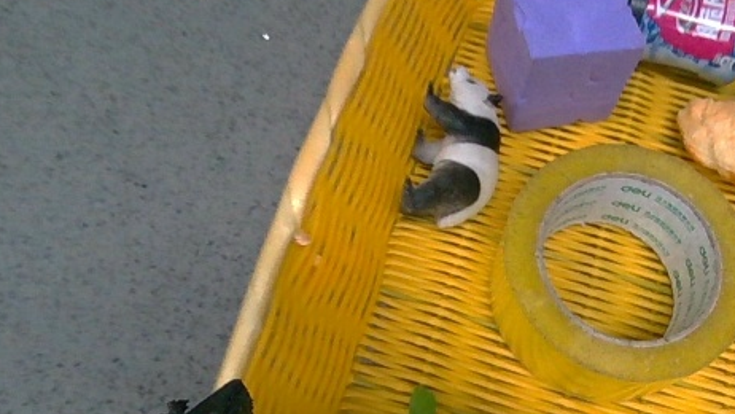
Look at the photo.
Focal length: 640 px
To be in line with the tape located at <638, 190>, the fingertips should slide 7.6 cm to the right.
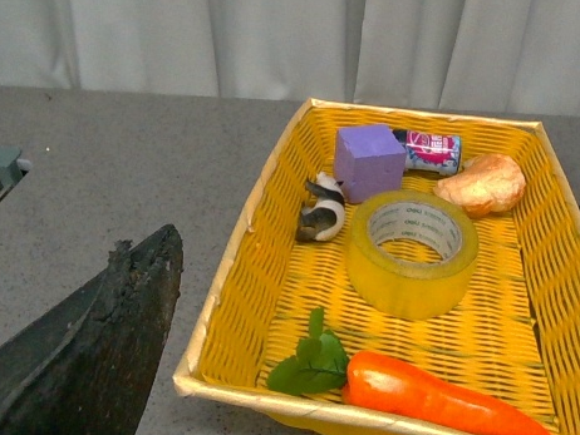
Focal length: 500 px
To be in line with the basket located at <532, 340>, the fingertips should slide 14.6 cm to the right.
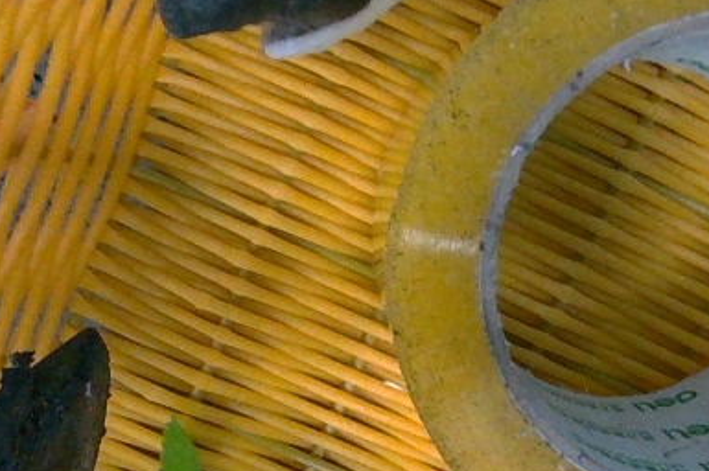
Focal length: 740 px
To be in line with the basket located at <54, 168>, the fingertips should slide 6.6 cm to the left.
